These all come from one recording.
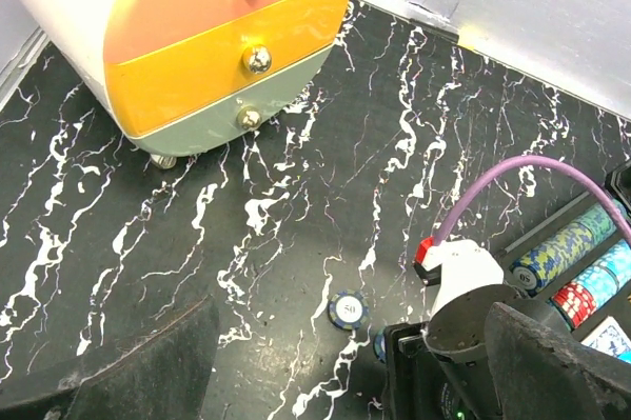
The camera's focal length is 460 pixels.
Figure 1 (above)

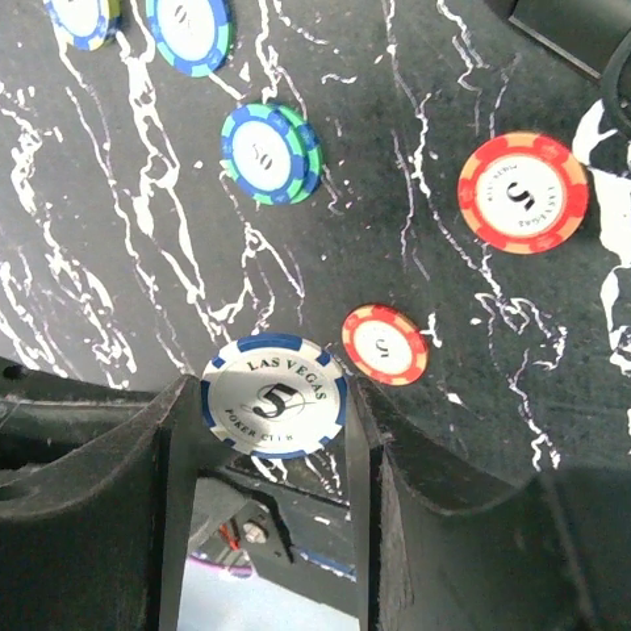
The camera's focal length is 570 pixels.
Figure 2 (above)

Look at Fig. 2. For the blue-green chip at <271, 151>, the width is 0.041 m.
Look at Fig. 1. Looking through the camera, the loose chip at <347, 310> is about 0.453 m away.
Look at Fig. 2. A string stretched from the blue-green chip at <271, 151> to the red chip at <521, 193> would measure 0.094 m.
